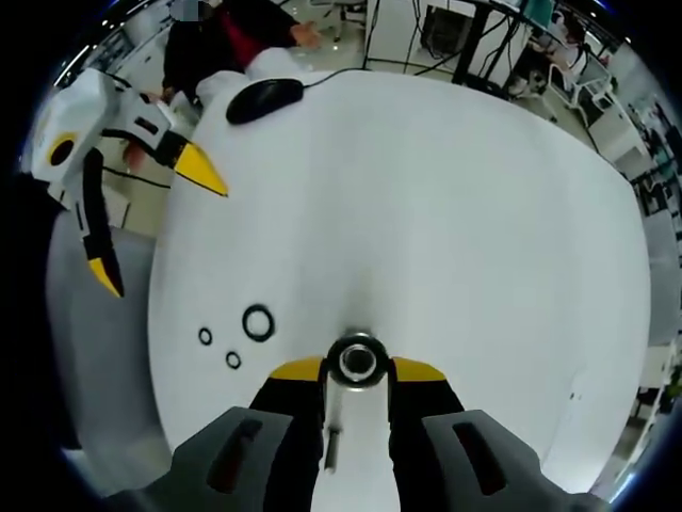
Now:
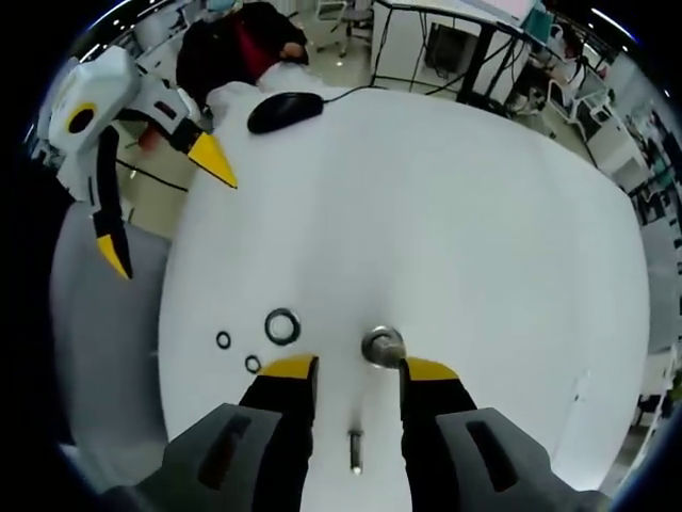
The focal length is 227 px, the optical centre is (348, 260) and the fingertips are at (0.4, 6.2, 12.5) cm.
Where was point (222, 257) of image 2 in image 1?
[202, 254]
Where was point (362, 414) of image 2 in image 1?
[341, 411]
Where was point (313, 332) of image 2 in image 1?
[293, 329]
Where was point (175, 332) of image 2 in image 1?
[163, 329]
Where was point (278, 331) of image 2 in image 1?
[255, 326]
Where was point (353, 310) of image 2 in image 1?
[333, 307]
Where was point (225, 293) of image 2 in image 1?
[206, 290]
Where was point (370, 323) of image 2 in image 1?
[352, 320]
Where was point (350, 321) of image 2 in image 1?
[330, 318]
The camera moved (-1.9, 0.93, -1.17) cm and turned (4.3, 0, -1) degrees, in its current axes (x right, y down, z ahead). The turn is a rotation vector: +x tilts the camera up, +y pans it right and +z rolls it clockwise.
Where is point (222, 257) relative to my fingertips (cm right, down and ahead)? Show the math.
Match in image 1: (202, 254)
Lens distortion: too large to triangulate
Estimated depth ≈ 22.0 cm
Right of the camera ≈ -13.8 cm
Down from the camera ≈ -0.4 cm
Offset = (right, down, depth) - fingertips = (-13.8, -0.4, 22.0) - (0.4, 6.2, 12.5) = (-14.2, -6.6, 9.5) cm
If I closed now, would that point be between the fingertips? no
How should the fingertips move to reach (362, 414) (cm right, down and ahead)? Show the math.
Match in image 1: (341, 411)
Lens distortion: significant, but it mostly cancels in the depth
Without the rotation = (341, 411) rotated by (-4.3, 0, 1) degrees = (338, 437)
Shift in x = 338 - 362 = -24 px
Pixels from centre = 338 - 348 = -10 px
Depth = (focal length × move right - pixels from centre × move ahead) / shift = (227 × (-1.9) - (-10) × (-1.17)) / (-24) = (-431.3 - 11.7) / (-24) = -443 / (-24) = 18.5 cm
Right of the camera ≈ 1.4 cm
Down from the camera ≈ 15.0 cm
Offset = (right, down, depth) - fingertips = (1.4, 15.0, 18.5) - (0.4, 6.2, 12.5) = (1.0, 8.8, 6.0) cm
If I closed now, would that point be between the fingertips? no
